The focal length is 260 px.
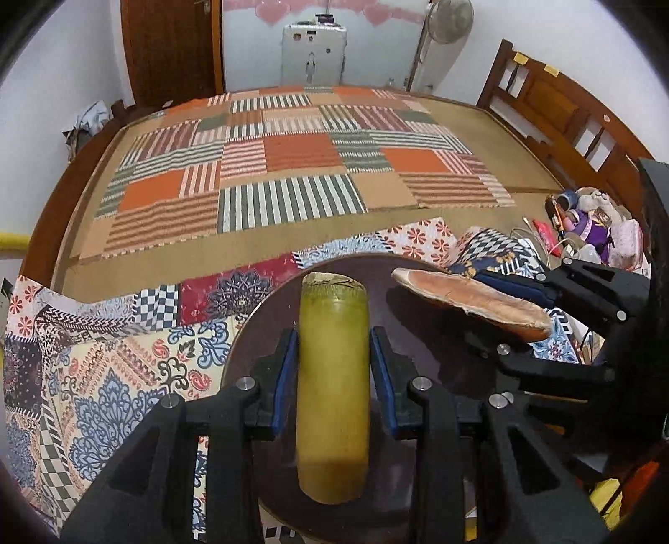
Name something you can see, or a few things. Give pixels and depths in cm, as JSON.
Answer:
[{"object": "plate", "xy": [435, 347], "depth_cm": 15.9}, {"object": "hard green cane", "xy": [333, 389], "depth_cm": 9.3}]

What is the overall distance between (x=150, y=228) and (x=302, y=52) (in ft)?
4.284

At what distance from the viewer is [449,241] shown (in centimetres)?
48.8

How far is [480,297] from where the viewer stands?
123mm

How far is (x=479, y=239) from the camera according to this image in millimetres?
354

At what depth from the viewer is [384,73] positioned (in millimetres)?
1549

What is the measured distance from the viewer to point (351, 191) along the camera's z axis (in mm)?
529

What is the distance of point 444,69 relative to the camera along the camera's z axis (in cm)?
132.4

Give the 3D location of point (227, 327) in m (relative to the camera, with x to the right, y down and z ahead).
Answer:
(-0.076, 0.041, 0.168)

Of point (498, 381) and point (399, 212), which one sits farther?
point (399, 212)

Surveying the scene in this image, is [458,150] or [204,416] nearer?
[204,416]

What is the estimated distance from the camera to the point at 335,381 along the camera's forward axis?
0.094m

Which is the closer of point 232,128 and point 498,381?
point 498,381

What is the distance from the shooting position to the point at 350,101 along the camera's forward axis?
32.35 inches

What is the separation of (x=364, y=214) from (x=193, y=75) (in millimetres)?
2288

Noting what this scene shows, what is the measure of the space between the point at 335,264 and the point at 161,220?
45.4 cm

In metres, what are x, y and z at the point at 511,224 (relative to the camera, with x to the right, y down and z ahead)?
(0.464, -0.118, 0.557)

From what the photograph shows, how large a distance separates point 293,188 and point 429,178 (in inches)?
13.55
